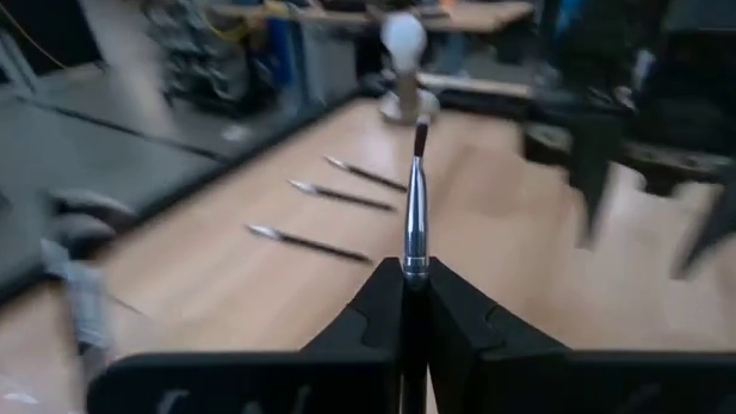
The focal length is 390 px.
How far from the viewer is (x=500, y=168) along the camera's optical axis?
490 millimetres

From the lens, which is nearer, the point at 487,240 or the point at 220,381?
the point at 220,381

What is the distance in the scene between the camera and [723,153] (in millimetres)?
208

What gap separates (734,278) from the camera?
31.7 centimetres

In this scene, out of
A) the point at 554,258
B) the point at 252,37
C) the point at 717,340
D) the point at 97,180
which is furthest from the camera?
the point at 252,37

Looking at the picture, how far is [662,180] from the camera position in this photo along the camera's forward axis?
9.37 inches

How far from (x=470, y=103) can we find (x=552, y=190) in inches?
10.09

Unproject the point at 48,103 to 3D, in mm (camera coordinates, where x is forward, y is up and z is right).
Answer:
(3566, 947, -2916)

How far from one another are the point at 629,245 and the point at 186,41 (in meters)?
3.206

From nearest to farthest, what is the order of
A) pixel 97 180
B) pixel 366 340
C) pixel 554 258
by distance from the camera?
pixel 366 340
pixel 554 258
pixel 97 180

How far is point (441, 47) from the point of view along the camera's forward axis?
7.005 ft

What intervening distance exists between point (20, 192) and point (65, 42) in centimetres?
244.7

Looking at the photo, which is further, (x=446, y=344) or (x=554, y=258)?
(x=554, y=258)

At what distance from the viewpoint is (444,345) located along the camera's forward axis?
7.9cm

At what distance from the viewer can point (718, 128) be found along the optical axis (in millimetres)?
207

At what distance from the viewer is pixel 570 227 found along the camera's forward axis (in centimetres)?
38.6

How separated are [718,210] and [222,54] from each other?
3.056m

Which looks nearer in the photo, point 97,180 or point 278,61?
point 97,180

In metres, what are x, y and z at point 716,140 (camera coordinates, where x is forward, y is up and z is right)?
(0.209, 0.037, 0.194)

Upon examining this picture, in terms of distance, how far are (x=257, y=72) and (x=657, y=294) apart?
10.319 ft

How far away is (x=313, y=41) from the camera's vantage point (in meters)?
3.023

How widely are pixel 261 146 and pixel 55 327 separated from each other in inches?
12.63

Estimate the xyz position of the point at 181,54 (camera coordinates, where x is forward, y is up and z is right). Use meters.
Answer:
(2.992, 1.173, -1.429)
